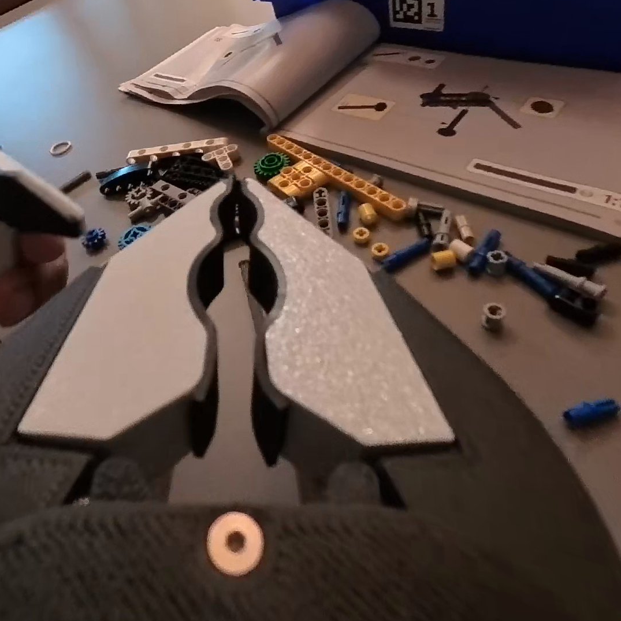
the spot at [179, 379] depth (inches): 2.9
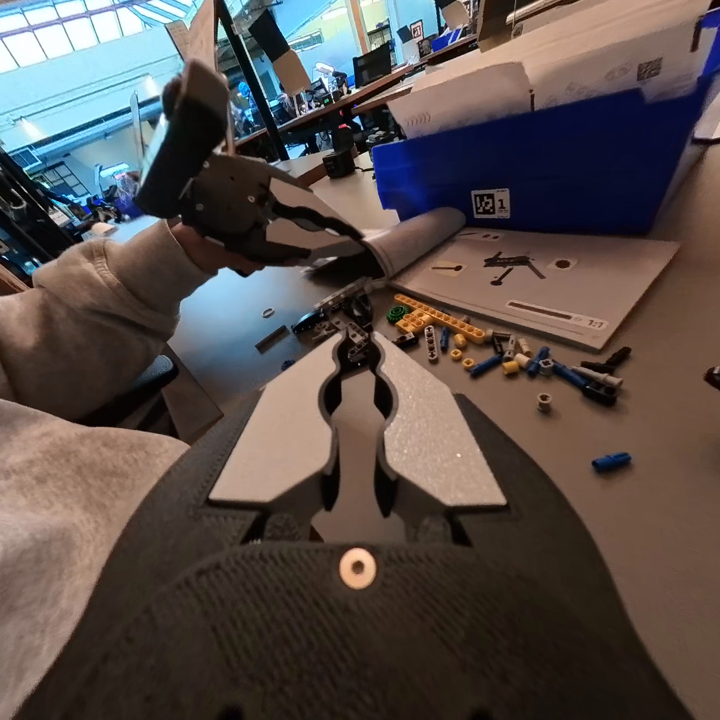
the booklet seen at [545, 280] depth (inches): 9.6
